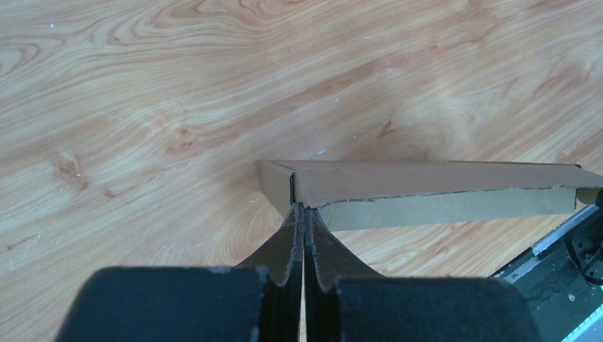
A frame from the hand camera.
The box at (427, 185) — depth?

approximately 0.171 m

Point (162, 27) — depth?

approximately 0.262 m

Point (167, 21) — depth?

approximately 0.263 m

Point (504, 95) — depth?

approximately 0.359 m

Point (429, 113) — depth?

approximately 0.331 m

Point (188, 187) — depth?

approximately 0.264 m

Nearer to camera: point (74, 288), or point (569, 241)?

point (74, 288)

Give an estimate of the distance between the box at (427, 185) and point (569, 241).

approximately 0.333 m

